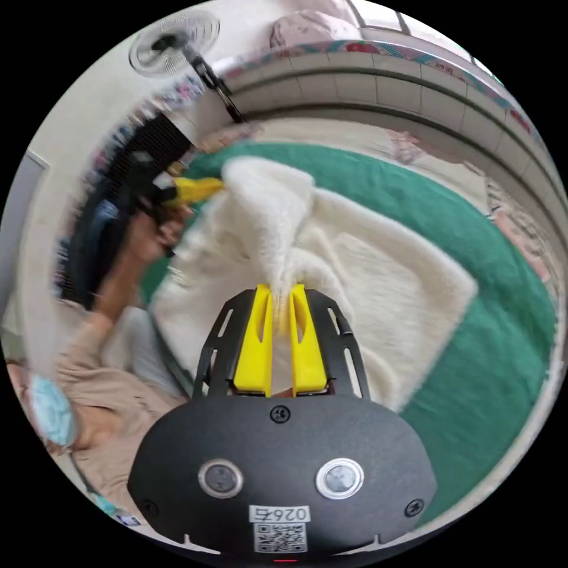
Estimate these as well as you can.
1. Relative to the camera, is the point at 354,216 farther off than the point at 337,390? (Y/N)
Y.
2. Not the pixel distance, the real one: how far is the point at 270,402 from the point at 355,415? Give it in cm. Digits only.
2.9
3. How far is the point at 312,322 from me, looking through this camera? Give it in cm. Digits only.
8.7
4. For the log: distance between the point at 337,390 and the point at 308,349? Give it in cm. Digits only.
2.3
